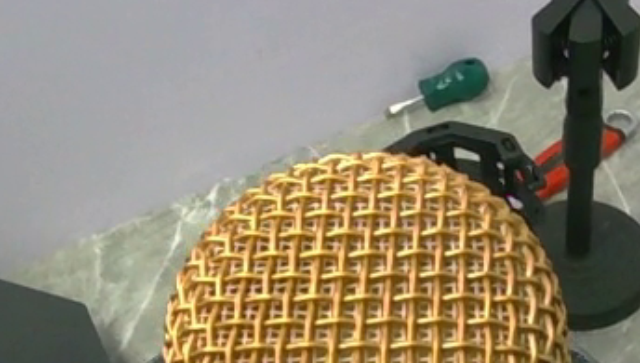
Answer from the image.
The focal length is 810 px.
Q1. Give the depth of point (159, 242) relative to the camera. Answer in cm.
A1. 66.9cm.

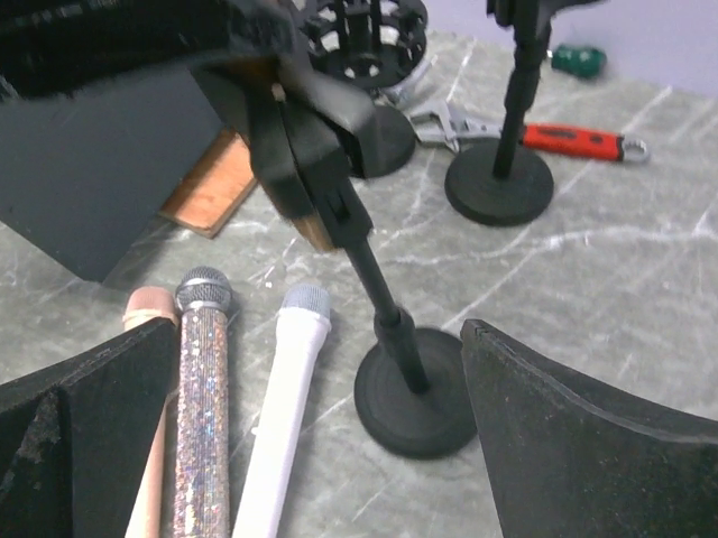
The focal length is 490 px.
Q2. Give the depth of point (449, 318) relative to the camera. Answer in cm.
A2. 45.1cm.

